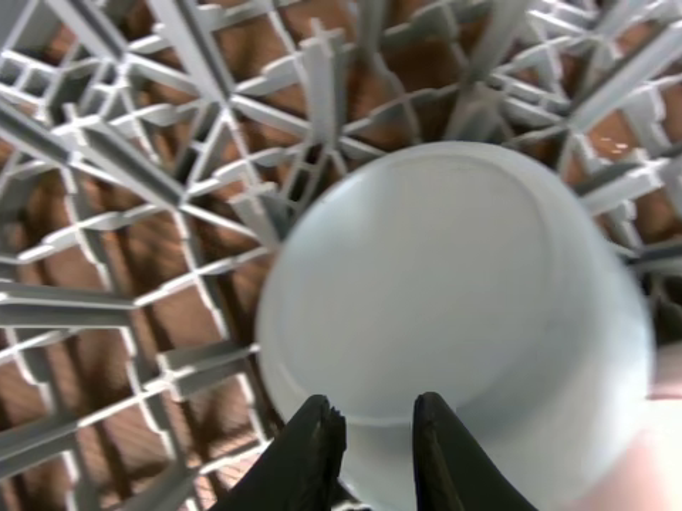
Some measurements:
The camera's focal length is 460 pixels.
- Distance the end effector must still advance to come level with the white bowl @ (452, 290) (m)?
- Close to 0.032 meters.
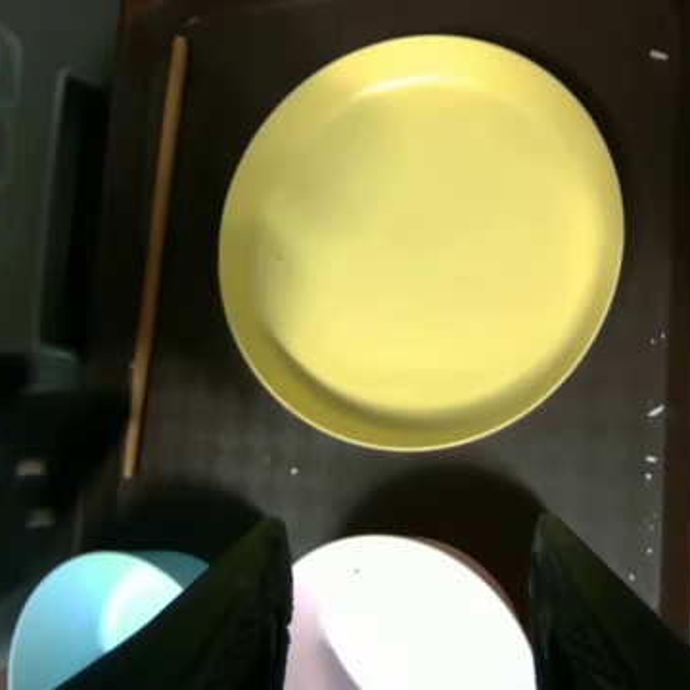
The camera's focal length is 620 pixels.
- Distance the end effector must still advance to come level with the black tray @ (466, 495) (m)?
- Close to 0.153 meters.
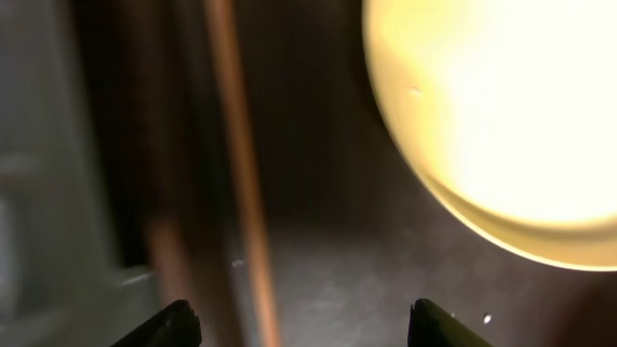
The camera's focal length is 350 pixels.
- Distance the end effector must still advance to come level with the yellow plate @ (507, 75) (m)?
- Close to 0.086 meters.
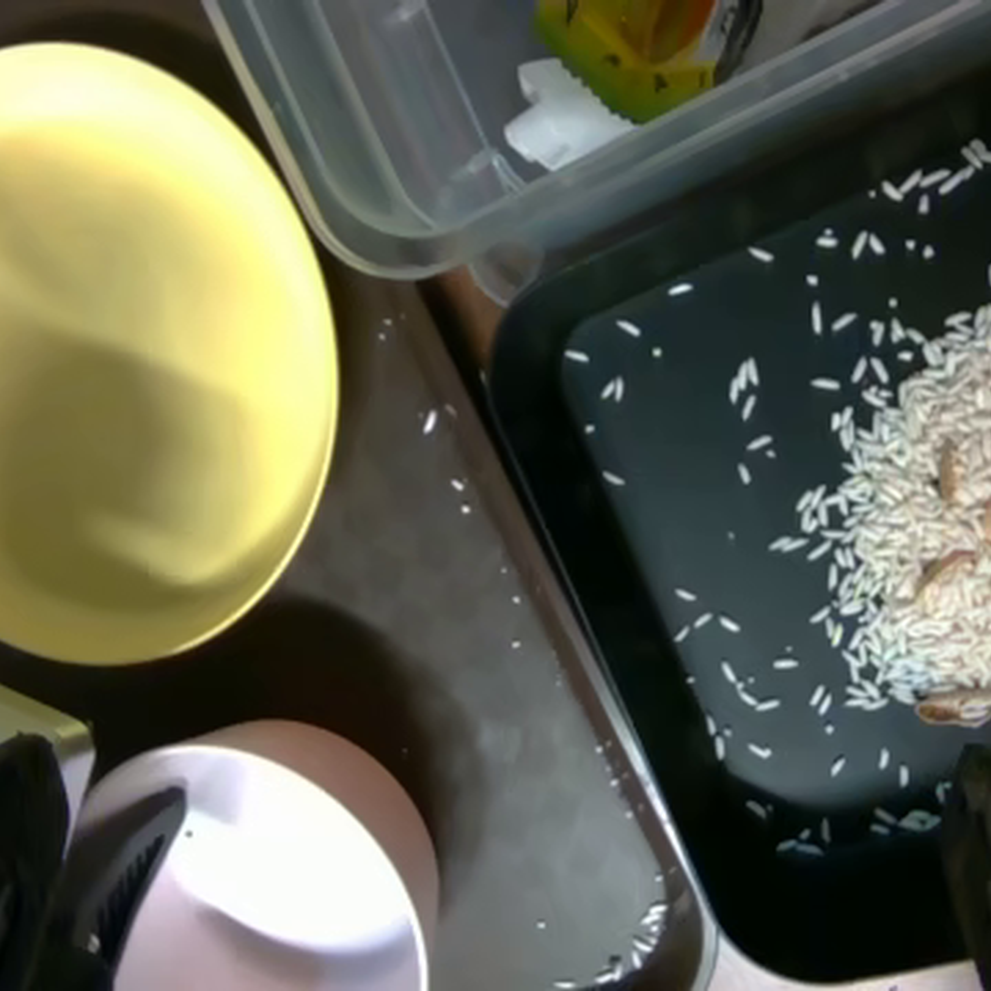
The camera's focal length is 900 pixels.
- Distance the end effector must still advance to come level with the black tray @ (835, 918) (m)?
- Close to 0.104 meters.
